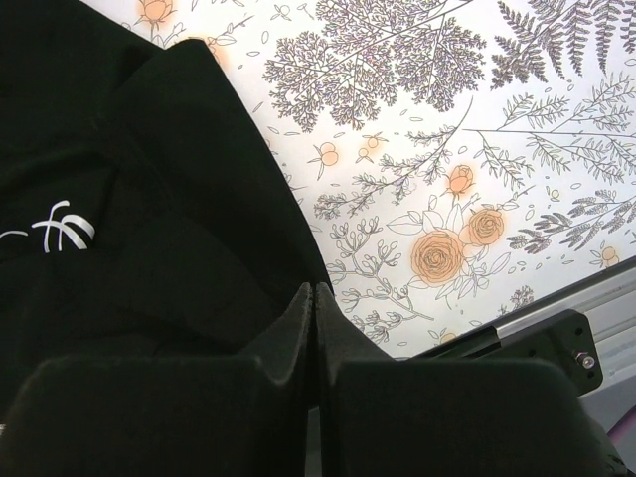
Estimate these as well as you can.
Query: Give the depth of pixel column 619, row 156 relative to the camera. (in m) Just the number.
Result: 0.279
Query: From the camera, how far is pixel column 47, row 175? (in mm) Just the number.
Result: 232
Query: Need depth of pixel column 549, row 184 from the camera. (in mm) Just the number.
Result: 277
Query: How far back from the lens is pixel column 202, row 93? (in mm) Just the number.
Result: 226
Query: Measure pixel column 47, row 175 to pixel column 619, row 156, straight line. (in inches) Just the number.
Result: 15.1
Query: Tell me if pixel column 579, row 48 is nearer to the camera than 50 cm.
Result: Yes.
